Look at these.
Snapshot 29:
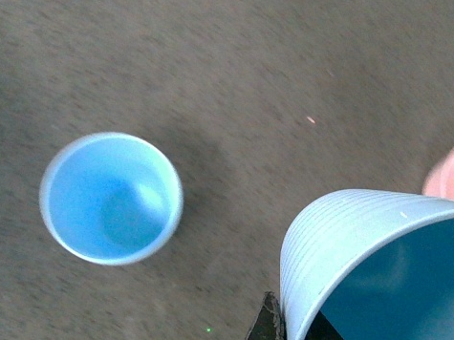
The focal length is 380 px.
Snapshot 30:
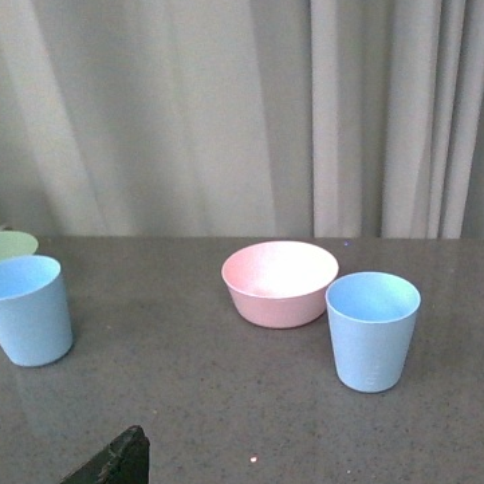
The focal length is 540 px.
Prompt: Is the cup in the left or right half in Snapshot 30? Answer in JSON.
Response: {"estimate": "right"}

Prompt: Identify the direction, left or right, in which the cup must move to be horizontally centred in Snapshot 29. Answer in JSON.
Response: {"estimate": "right"}

